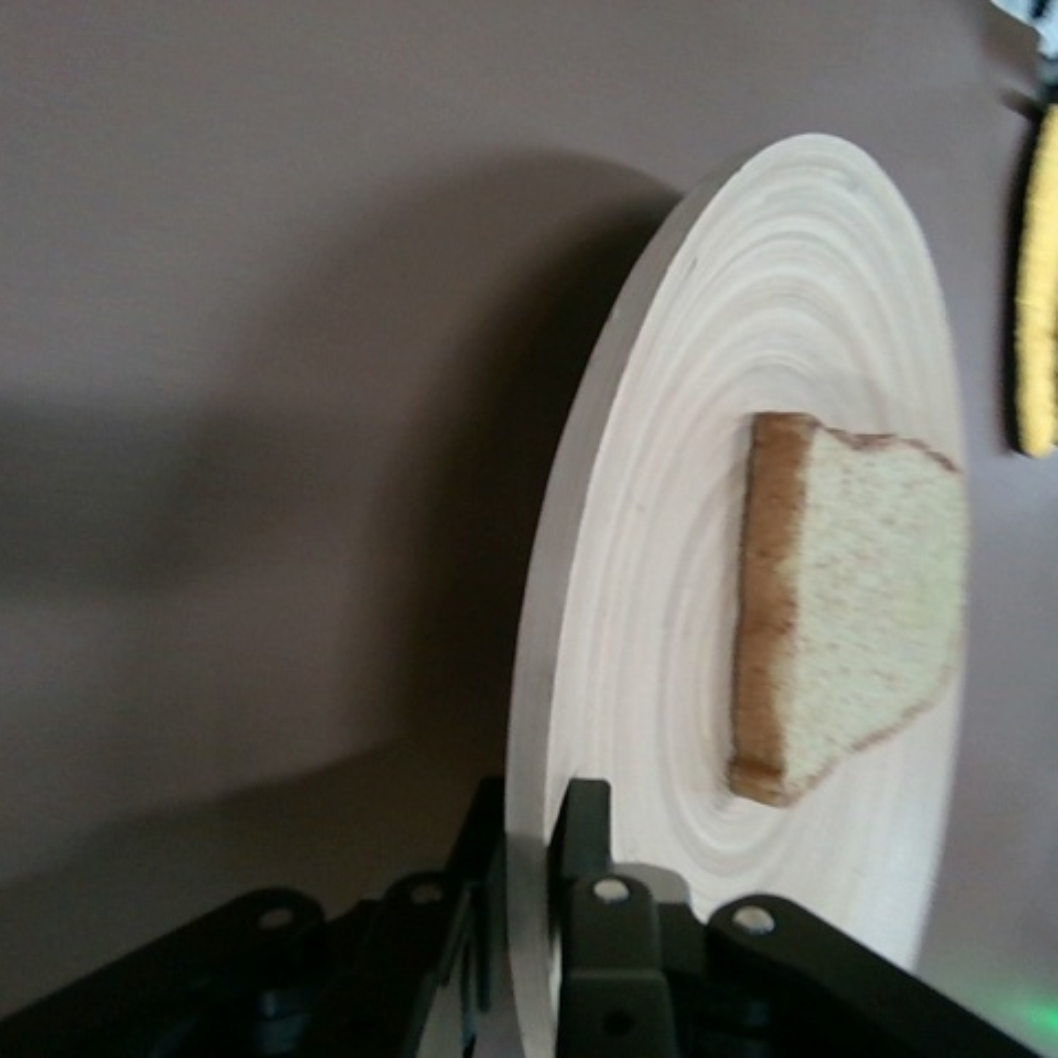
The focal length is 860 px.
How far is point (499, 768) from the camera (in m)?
0.21
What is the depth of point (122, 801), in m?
0.14
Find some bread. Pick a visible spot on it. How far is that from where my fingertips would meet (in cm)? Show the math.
Where the fingertips would meet: pixel (539, 861), depth: about 16.4 cm
Bread: pixel (854, 516), depth: about 26.8 cm
Forward = object depth - fingertip depth = 26.8 - 16.4 = 10.4 cm
Right of the fingertips: about 9.2 cm
Down from the fingertips: about -6.9 cm
Total distance = sqrt(forward^2 + right^2 + down^2) = sqrt(10.4^2 + 9.2^2 + (-6.9)^2) = 15.5 cm
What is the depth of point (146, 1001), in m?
0.09
